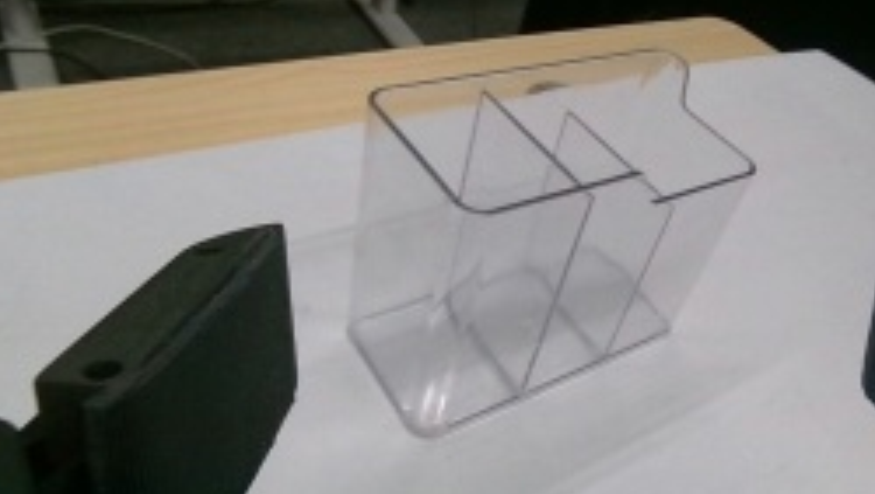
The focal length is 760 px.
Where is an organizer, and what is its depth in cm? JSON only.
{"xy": [544, 229], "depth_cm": 21.0}
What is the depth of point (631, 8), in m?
1.459
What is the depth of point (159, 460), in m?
0.070
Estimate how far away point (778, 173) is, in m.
0.435
